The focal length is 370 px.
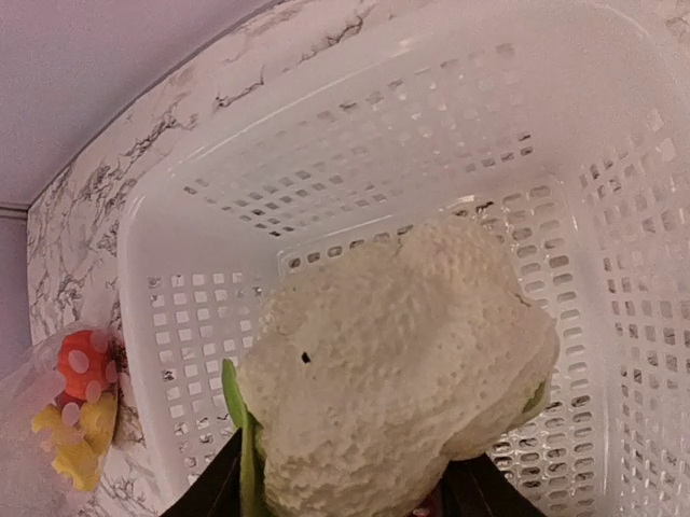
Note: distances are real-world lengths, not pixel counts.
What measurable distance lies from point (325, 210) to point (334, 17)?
0.16 metres

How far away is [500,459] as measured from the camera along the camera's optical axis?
0.18 m

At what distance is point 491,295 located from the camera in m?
0.07

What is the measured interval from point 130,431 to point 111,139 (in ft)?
1.20

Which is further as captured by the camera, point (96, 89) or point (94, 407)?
point (96, 89)

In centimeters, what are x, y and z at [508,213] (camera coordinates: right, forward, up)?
(9.2, 18.4, 2.2)

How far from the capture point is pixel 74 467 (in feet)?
0.97

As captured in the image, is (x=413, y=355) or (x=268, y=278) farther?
(x=268, y=278)

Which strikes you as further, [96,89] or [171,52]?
[96,89]

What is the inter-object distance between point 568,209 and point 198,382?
0.733 feet

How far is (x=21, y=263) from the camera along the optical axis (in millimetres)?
633

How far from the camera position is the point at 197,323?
0.665ft

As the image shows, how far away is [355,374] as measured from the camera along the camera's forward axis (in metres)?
0.07

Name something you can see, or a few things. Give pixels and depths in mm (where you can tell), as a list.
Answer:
- zip-top bag (65,421): 299 mm
- cauliflower (399,377): 66 mm
- basket (356,141)

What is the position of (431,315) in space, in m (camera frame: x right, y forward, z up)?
(0.019, 0.071, -0.012)

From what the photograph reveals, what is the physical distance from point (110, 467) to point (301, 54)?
56.2 centimetres

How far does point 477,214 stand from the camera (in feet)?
0.63

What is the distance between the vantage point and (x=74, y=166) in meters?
0.47
